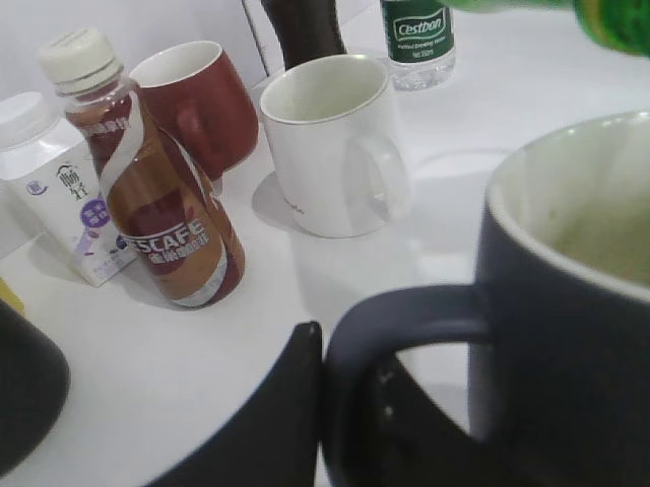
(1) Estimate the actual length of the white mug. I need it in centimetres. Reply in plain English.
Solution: Roughly 11.8 centimetres at its longest.
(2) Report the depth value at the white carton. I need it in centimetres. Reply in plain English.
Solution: That's 30.5 centimetres.
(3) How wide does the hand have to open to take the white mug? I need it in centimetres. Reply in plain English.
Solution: Just about 7.8 centimetres.
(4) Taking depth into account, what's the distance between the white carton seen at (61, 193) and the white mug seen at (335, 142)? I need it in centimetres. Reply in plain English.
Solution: Roughly 17.0 centimetres.
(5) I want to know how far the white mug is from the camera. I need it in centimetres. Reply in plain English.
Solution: It's about 27.7 centimetres away.
